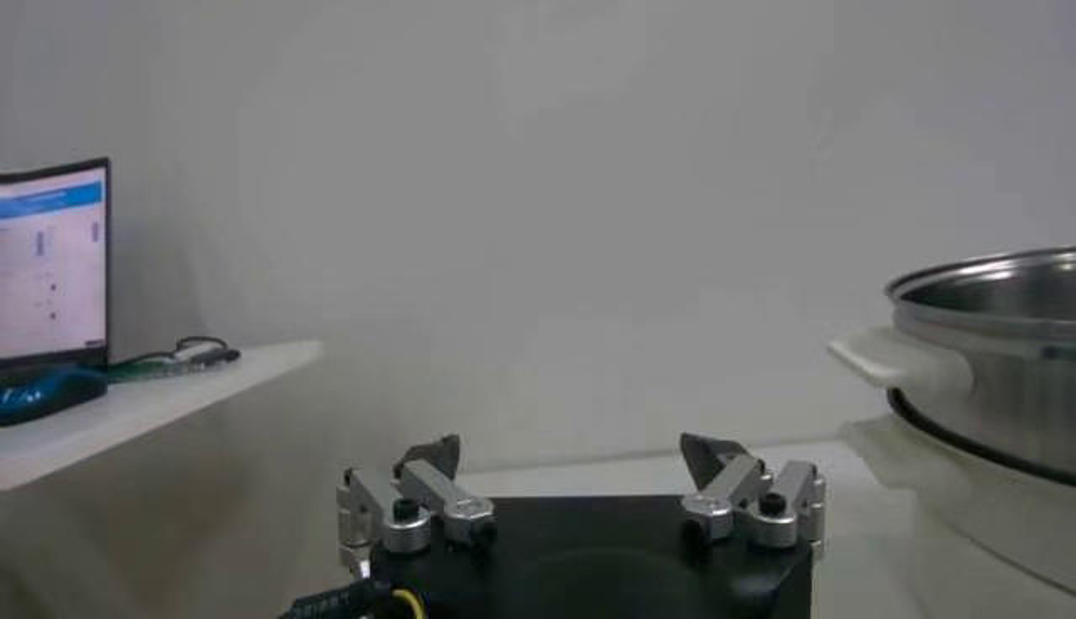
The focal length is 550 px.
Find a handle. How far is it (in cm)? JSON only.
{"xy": [891, 357], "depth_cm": 30.2}
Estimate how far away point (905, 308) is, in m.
0.323
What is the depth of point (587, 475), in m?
0.651
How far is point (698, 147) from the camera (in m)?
0.627
